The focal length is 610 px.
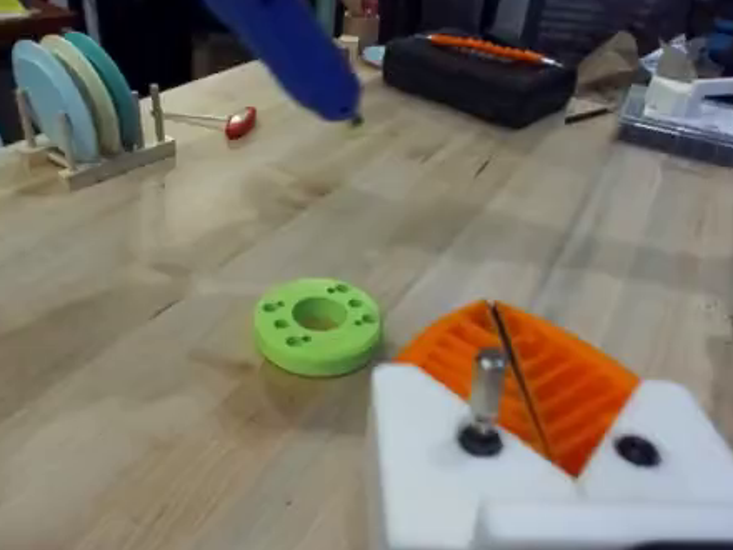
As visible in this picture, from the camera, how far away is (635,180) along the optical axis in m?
0.707

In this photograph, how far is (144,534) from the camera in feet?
0.968

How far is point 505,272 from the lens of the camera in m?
0.524

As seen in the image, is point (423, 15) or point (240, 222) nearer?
point (240, 222)

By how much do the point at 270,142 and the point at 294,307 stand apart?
32.7cm

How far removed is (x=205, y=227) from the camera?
0.533 metres

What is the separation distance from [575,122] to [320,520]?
0.712 meters

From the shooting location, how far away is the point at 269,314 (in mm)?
414

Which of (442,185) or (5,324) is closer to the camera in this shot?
(5,324)

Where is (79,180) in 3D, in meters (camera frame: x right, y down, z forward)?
(-0.271, -0.089, 0.566)

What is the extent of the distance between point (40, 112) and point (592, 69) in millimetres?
821

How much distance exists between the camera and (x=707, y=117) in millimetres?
815

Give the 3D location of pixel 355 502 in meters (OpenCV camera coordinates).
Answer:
(-0.006, 0.122, 0.324)

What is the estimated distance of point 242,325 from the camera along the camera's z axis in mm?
431

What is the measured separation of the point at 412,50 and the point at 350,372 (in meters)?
0.591

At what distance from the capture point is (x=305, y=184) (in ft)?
2.037

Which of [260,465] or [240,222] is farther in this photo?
[240,222]
